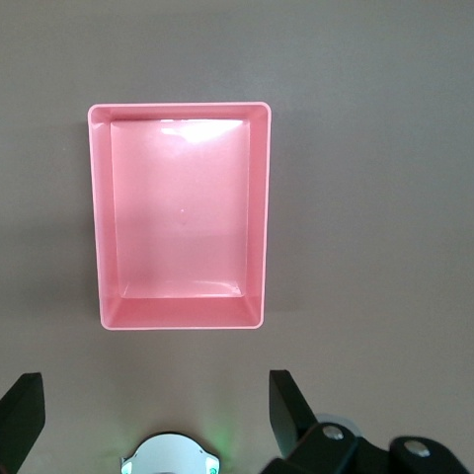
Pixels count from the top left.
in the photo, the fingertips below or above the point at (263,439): above
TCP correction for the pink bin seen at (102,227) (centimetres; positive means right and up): (-10.3, +2.9)
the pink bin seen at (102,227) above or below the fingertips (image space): above
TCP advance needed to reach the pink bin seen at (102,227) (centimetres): 40.6
